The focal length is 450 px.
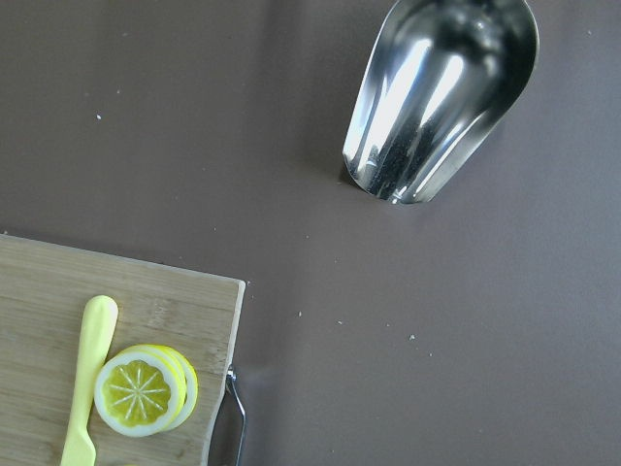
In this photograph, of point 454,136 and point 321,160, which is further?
point 321,160

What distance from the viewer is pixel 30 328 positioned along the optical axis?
31.4cm

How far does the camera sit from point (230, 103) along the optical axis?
324 mm

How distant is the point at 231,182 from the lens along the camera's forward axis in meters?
0.324

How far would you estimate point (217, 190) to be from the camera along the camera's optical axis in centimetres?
32.4

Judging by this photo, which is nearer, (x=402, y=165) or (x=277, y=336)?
(x=402, y=165)

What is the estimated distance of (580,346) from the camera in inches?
12.20

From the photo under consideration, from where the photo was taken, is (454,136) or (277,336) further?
(277,336)

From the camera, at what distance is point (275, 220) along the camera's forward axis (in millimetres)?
322

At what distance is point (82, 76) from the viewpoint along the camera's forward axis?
0.330 m

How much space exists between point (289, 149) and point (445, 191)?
114mm

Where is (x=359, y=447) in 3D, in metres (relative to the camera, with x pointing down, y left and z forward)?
(0.153, -0.034, 0.318)

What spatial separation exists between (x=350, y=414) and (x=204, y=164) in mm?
207

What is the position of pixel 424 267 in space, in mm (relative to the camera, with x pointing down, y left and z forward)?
(25, -79, 316)

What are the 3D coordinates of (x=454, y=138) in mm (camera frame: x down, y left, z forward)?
(-60, -92, 288)

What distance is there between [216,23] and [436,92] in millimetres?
164

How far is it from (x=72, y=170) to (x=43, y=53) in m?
0.090

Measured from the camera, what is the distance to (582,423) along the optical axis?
1.017 ft

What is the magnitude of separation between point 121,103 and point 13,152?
0.090m

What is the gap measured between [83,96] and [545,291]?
14.15 inches

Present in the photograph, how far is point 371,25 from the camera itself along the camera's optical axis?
12.53 inches
